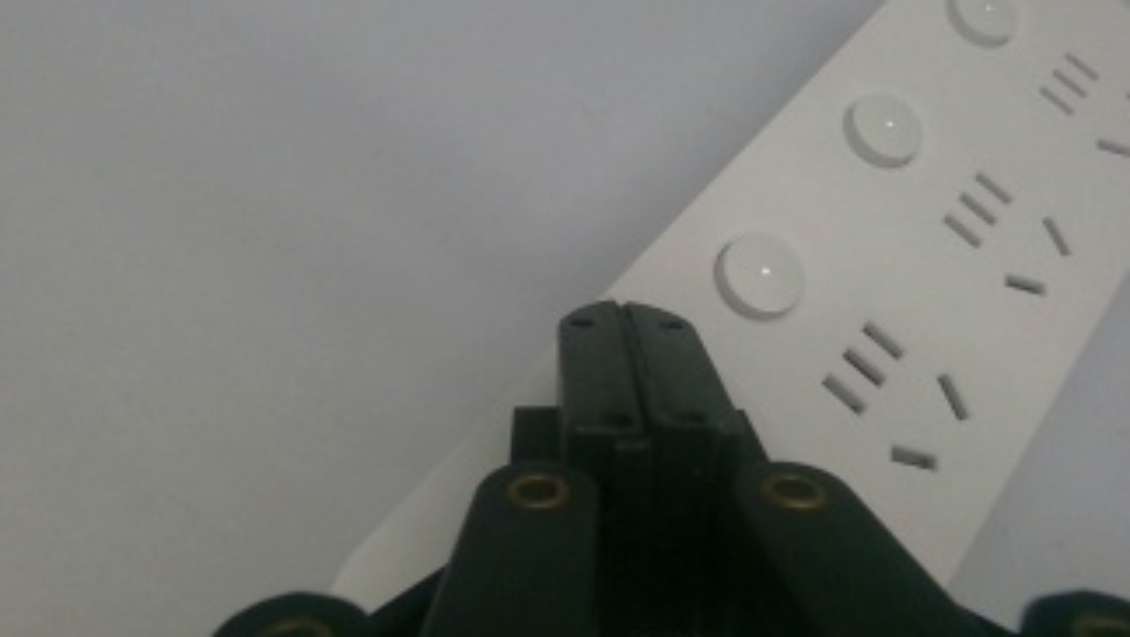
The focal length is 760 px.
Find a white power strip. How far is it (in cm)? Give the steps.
Location: (918, 232)
Edges: (786, 109), (1086, 334)
Span in pixels = √((1086 - 786)² + (334 - 109)²) = 375 px
Actual span ≈ 6.8 cm
Depth = focal length · actual span / span in pixels = 760 · 6.8 / 375 = 13.8 cm
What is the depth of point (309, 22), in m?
0.169
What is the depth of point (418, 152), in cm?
16.1
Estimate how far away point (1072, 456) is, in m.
0.163
